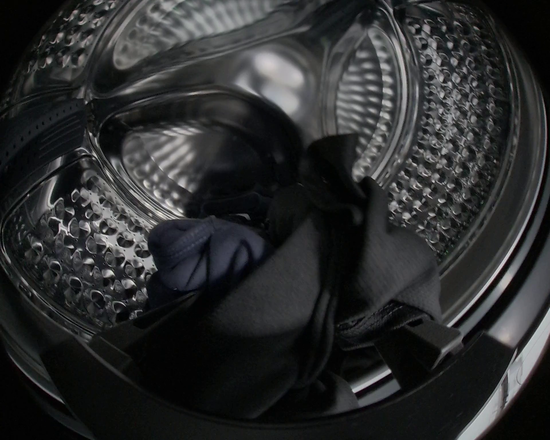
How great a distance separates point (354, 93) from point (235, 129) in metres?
0.153

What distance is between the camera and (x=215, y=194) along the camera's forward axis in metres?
0.219

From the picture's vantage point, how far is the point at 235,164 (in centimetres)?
18.4

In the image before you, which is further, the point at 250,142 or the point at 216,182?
the point at 216,182

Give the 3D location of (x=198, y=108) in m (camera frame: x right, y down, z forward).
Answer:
(-0.081, -0.118, 0.124)

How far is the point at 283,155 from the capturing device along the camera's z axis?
0.171m

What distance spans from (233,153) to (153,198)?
0.490 feet

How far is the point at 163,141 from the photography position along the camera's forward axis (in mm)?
143

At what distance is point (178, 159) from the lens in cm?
16.8

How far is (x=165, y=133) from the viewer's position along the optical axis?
5.41 inches

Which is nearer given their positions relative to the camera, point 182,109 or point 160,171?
point 182,109

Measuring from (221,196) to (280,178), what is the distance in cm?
9.6

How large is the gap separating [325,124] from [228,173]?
0.456 ft

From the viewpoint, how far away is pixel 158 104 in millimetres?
111

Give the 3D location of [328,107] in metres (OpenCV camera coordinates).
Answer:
(0.061, -0.128, 0.138)

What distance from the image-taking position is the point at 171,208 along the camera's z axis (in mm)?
216

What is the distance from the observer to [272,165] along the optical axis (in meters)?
0.185

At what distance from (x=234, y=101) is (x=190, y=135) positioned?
0.217ft

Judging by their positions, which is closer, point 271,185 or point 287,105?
point 287,105

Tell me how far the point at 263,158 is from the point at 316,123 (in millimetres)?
76

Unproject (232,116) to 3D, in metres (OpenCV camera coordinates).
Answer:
(-0.045, -0.110, 0.136)
